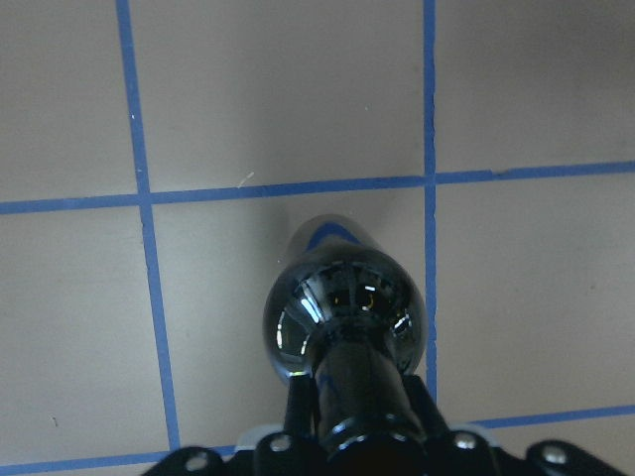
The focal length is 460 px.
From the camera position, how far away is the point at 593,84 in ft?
1.273

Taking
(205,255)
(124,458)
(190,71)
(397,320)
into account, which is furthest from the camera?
(124,458)

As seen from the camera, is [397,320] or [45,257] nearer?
[397,320]

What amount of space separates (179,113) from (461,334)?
31.2 centimetres

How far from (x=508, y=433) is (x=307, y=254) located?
1.153 ft

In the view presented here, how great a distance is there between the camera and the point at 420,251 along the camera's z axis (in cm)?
40.4

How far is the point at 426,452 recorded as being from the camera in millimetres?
115

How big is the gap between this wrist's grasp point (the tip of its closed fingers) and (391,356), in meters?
0.022

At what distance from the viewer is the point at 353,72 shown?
0.374 m

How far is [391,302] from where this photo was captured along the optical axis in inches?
7.30

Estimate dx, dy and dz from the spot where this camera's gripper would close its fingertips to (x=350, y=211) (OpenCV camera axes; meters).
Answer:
(0.013, -0.080, 0.233)

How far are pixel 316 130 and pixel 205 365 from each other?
22.7cm

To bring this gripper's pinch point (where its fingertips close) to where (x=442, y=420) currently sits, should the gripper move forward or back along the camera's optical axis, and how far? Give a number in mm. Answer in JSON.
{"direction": "back", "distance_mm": 33}

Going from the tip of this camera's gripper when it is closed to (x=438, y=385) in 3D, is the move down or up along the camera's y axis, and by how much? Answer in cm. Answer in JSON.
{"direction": "down", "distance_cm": 8.0}

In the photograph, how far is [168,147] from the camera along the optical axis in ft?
1.228

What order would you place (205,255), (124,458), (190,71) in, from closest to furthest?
(190,71)
(205,255)
(124,458)

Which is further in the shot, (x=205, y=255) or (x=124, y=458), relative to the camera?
(x=124, y=458)

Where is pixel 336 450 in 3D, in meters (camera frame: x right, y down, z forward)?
(0.004, 0.051, 0.110)

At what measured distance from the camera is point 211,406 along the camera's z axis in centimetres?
41.6

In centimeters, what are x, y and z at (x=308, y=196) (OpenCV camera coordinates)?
(-1.2, -3.4, 38.9)

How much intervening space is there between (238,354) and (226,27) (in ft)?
0.901

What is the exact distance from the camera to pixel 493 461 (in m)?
0.107

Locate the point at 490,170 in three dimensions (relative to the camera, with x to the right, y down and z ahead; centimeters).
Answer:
(14.5, -5.8, 39.5)

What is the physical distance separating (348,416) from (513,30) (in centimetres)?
36.9

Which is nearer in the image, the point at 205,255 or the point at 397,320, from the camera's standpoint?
the point at 397,320

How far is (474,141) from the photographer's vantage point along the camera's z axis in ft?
1.279

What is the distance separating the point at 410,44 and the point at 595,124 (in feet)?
0.577
